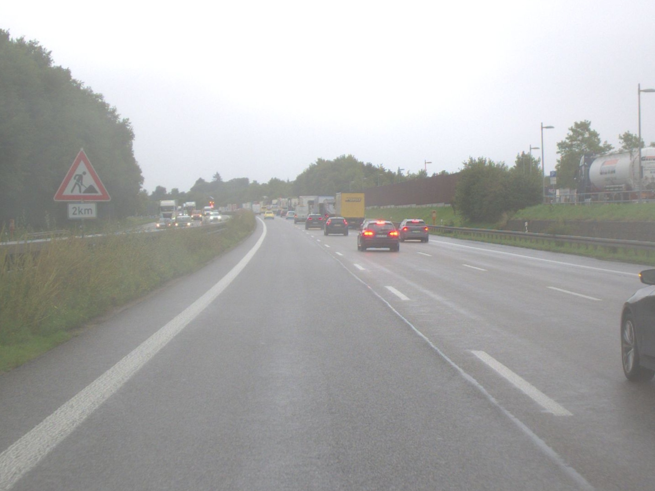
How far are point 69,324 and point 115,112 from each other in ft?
39.4

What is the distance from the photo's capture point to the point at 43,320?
20.0 meters

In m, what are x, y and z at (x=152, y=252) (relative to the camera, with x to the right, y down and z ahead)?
(-3.86, 0.15, 34.77)

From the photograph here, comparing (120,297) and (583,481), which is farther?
(120,297)

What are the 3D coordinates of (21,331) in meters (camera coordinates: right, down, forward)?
(-3.55, 0.99, 18.27)

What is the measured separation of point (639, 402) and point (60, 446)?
17.4ft

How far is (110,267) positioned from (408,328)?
8351mm

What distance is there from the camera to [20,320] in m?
19.1

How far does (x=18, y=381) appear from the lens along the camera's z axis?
14.6 m

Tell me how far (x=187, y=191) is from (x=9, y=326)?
13.8 metres

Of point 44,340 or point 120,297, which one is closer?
point 44,340

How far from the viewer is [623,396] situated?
13.7 m

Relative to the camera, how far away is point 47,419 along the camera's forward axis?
11.9 metres

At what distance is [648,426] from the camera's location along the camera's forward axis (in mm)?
11653

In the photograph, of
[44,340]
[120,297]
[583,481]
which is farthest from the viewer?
[120,297]

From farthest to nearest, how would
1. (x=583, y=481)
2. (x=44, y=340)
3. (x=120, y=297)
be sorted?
(x=120, y=297) → (x=44, y=340) → (x=583, y=481)

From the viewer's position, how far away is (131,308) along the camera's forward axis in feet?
87.8

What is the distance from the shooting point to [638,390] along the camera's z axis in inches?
552

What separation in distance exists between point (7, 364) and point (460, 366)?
15.4 feet

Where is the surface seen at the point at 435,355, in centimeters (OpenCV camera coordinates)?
(122, 123, 1783)

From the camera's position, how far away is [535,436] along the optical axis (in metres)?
11.1

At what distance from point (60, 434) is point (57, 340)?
8.57 meters
